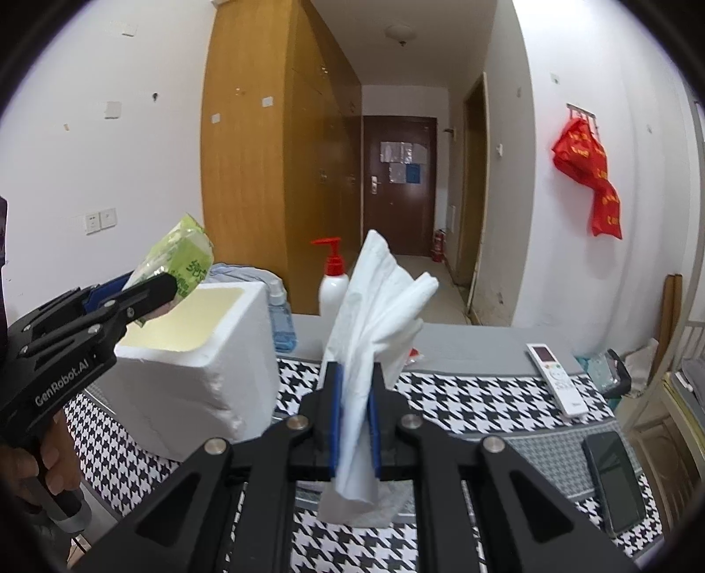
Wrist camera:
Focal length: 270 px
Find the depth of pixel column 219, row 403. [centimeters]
18.8cm or so.
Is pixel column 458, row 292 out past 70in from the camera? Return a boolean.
true
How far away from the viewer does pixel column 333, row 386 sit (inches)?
I'd say 3.9in.
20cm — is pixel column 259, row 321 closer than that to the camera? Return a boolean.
false
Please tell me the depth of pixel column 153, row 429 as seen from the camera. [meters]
Depth: 0.199m.
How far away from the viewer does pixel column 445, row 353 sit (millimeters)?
Depth: 452mm.
